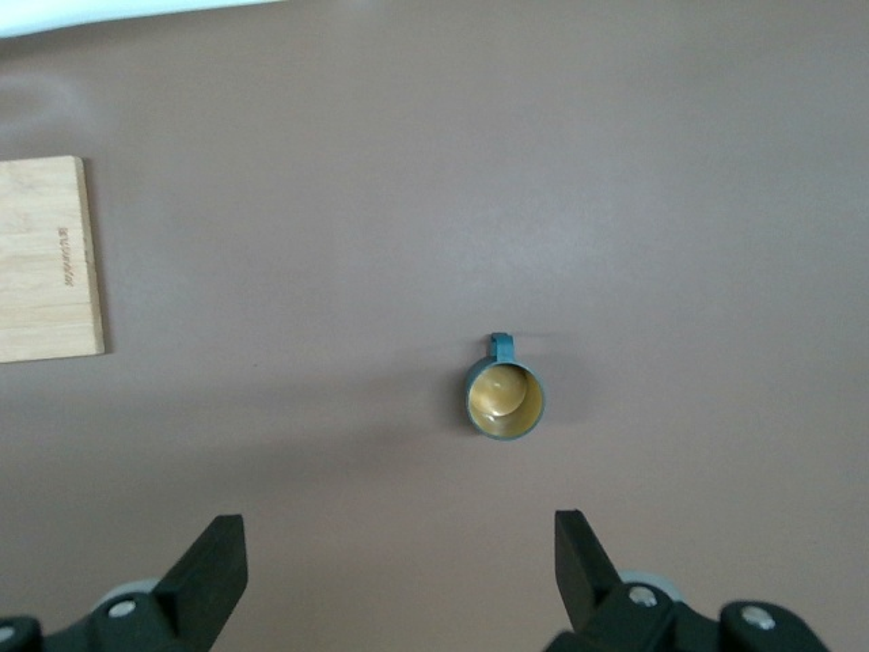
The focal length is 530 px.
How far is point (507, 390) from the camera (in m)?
0.62
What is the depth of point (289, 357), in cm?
63.6
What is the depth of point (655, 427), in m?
0.63
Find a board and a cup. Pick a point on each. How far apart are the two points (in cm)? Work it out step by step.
Board: at (49, 299), depth ≈ 62.1 cm
Cup: at (505, 401), depth ≈ 61.9 cm
Gap across the image ≈ 55.7 cm
Depth gap = 62.1 - 61.9 = 0.2 cm
Distance = √(gap across the image² + depth gap²) = √(55.7² + 0.2²) = 55.7 cm
